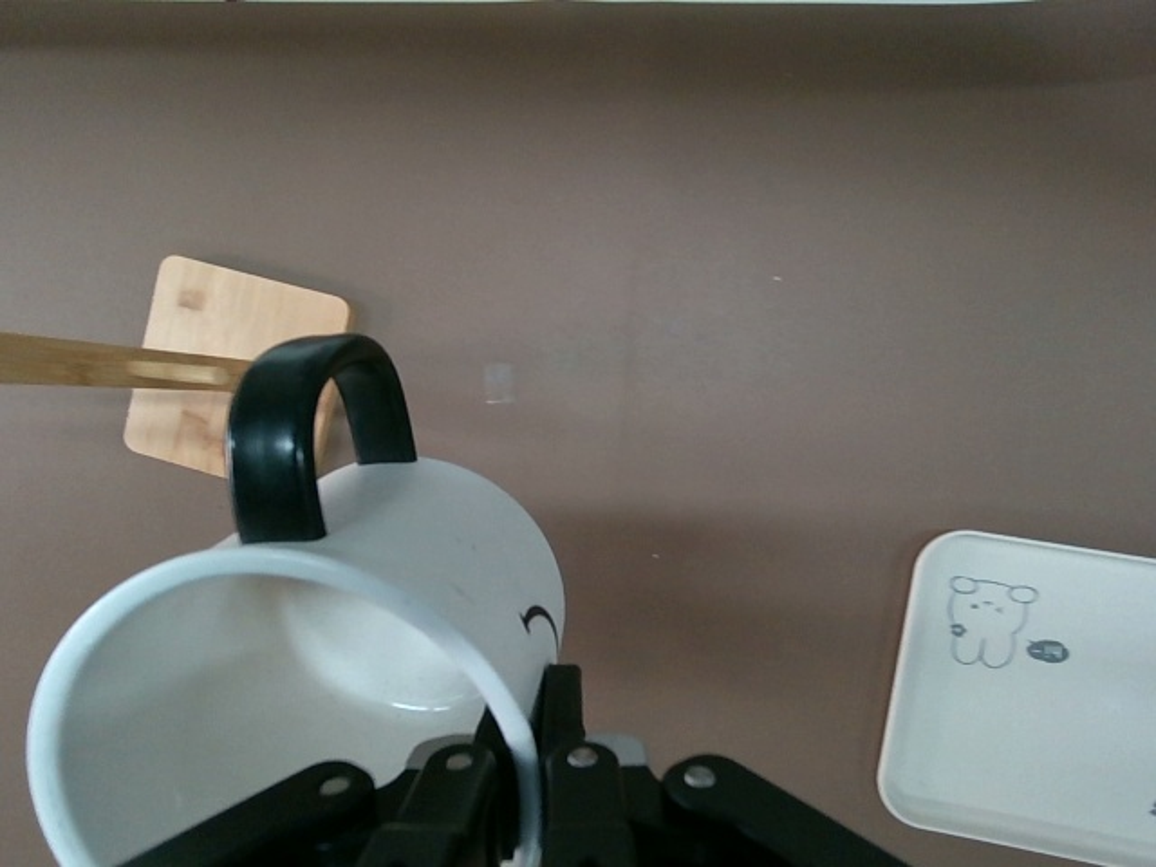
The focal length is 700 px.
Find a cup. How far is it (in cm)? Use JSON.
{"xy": [380, 604], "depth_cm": 12.7}
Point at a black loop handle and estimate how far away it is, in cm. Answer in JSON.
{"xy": [271, 459], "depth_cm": 12.7}
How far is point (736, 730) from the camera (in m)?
0.521
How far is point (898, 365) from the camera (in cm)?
49.7
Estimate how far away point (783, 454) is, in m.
0.509
